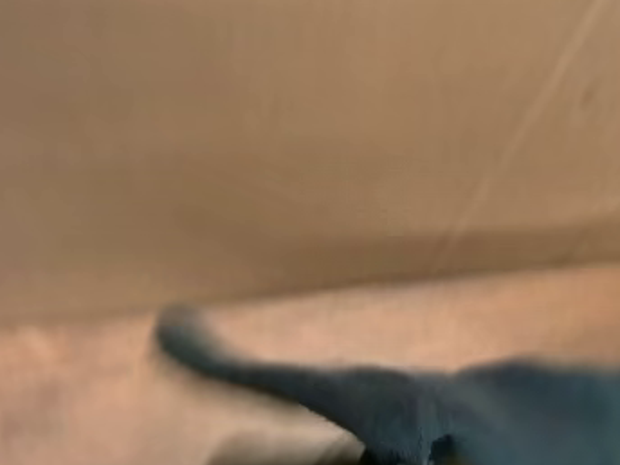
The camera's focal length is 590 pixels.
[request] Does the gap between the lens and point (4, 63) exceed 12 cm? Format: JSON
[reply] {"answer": true}
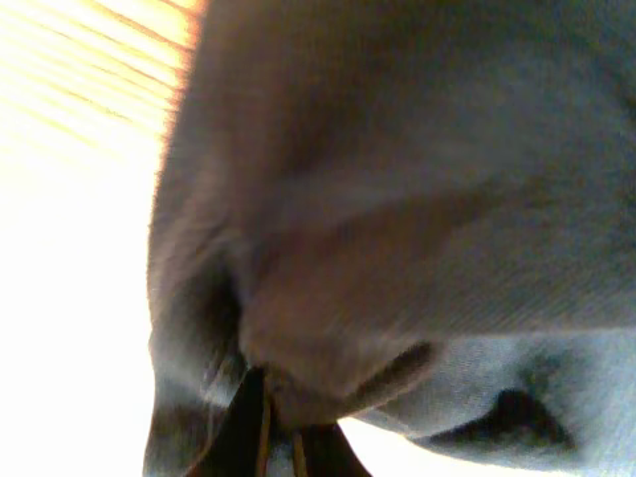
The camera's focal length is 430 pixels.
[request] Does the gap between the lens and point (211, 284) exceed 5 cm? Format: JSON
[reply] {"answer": true}
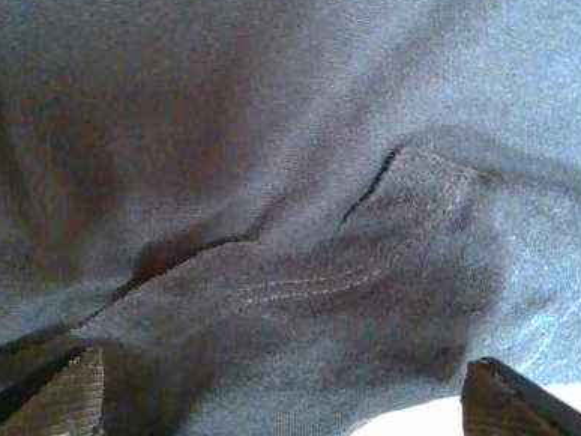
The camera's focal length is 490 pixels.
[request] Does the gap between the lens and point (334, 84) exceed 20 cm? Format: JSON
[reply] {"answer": false}
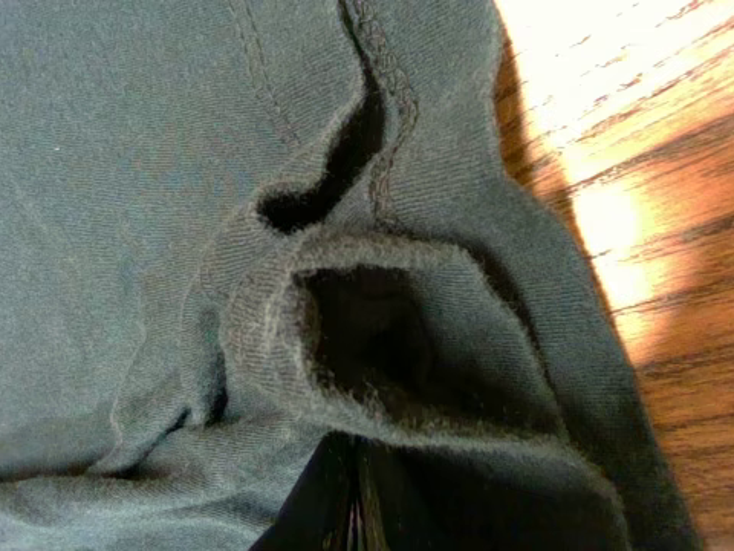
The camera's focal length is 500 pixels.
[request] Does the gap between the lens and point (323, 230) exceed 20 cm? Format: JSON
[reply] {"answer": false}
